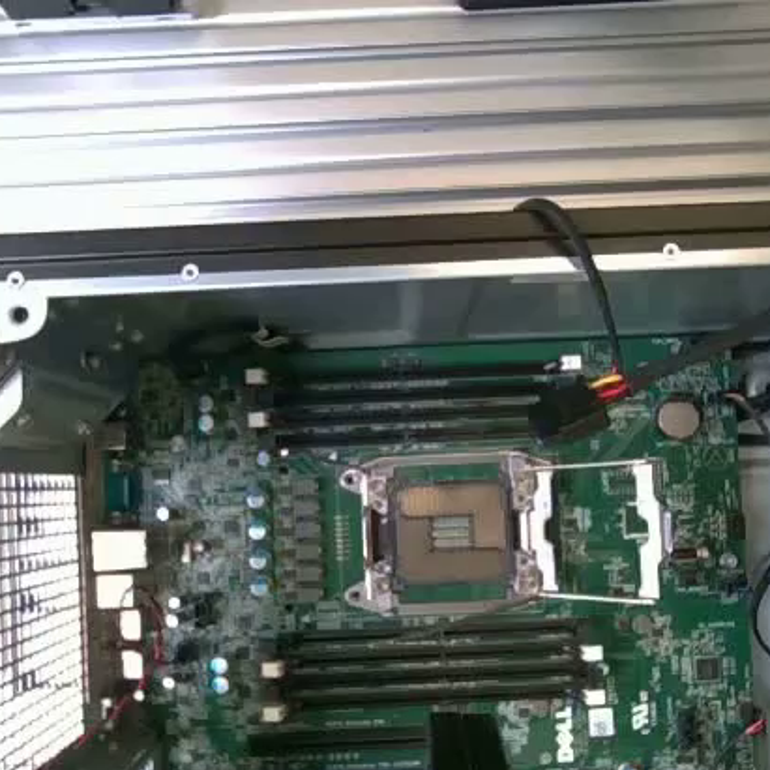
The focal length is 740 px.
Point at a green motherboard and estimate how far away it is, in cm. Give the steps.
Pixel: (340, 504)
Edge pixels: (157, 596), (743, 572)
Apparent size = √((743 − 157)² + (596 − 572)²) = 586 px
True size ≈ 28.5 cm
Depth = focal length × true size / apparent size = 740 × 28.5 / 586 = 36.0 cm
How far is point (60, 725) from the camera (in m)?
0.30
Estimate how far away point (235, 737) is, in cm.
35.5
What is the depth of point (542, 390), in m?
0.36
